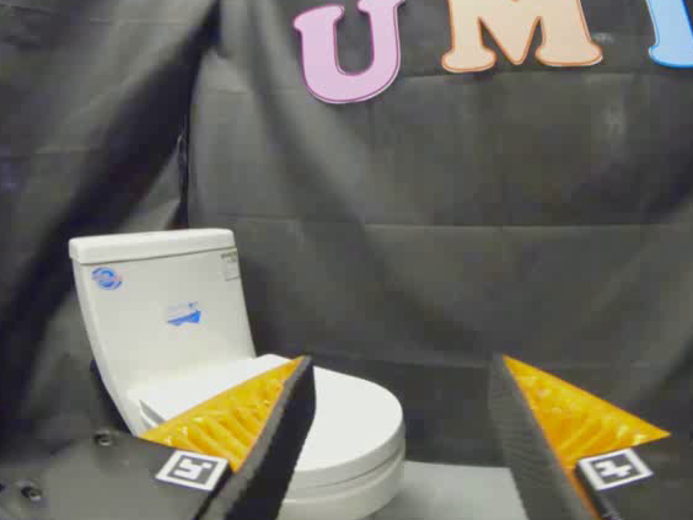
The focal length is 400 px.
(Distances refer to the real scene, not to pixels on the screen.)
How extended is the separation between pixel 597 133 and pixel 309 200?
0.674m

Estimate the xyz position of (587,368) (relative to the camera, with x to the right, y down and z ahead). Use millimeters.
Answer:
(525, 302, 763)

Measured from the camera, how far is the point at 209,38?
0.981 meters

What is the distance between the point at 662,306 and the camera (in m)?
0.673

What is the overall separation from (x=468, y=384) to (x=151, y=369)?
0.683 metres

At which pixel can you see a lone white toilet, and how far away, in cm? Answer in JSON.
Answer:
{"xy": [208, 365], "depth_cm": 75.0}

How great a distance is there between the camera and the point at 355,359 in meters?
0.979

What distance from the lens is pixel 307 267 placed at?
98.2 cm

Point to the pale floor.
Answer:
(454, 513)

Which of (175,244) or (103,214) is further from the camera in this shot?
(103,214)

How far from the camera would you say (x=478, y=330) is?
0.848 metres

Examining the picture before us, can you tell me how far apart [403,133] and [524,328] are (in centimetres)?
56.0

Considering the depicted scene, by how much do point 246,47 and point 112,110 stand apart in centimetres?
42.1

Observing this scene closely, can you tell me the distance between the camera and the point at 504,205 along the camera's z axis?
2.542 ft

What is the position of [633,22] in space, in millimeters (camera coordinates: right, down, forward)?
(590, -563, 539)

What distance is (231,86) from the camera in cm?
97.6

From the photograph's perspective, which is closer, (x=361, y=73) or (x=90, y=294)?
(x=90, y=294)

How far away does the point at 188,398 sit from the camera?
628mm
